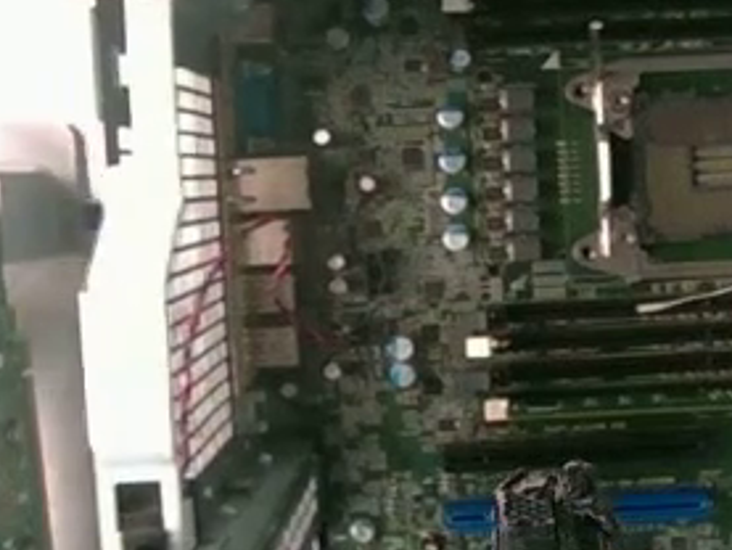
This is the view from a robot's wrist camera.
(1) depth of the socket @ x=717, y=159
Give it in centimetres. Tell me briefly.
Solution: The socket @ x=717, y=159 sits about 34.4 cm away.
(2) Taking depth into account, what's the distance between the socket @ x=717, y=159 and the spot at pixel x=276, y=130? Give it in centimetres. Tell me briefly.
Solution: Around 15.0 cm.
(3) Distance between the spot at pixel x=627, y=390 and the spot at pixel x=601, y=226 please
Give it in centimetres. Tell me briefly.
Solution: My estimate is 5.7 cm.
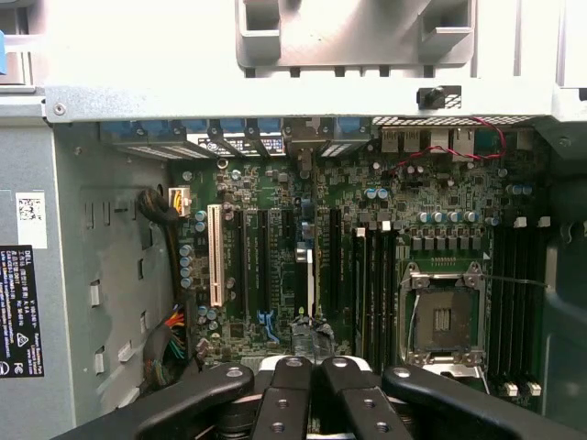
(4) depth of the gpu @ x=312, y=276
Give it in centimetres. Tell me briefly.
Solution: The gpu @ x=312, y=276 sits about 24.3 cm away.
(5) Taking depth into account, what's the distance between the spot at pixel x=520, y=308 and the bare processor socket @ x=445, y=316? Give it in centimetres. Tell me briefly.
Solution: Around 6.7 cm.
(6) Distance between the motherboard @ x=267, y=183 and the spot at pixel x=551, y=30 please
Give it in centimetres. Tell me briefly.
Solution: My estimate is 28.7 cm.
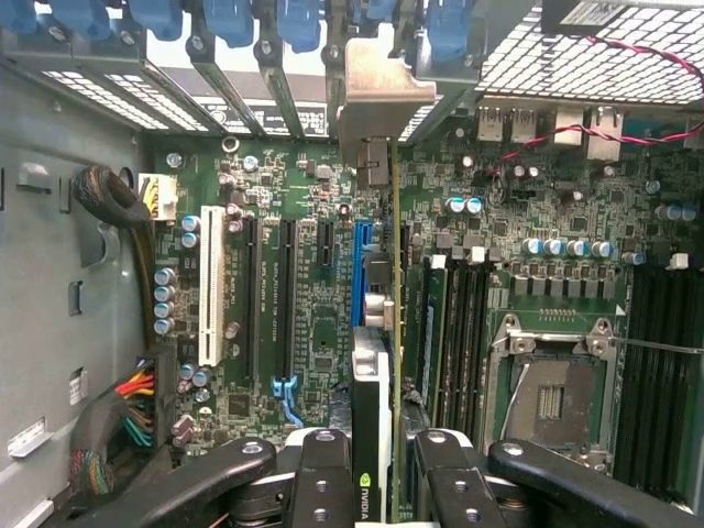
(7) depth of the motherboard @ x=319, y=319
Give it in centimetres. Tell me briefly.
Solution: The motherboard @ x=319, y=319 sits about 24.7 cm away.
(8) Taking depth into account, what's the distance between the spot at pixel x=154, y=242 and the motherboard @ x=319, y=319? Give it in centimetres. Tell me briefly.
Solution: Around 10.1 cm.
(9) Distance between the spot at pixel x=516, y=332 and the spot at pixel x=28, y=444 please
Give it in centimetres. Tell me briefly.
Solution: My estimate is 23.4 cm.
